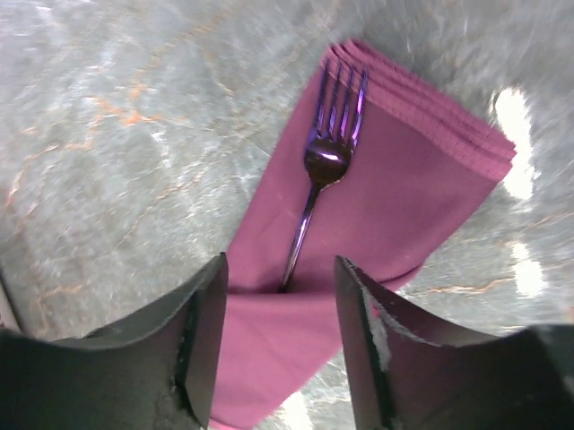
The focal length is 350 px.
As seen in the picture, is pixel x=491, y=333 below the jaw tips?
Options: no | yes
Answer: yes
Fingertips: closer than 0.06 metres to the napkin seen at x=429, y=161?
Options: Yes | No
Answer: No
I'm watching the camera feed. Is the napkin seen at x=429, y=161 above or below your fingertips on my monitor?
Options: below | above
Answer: above
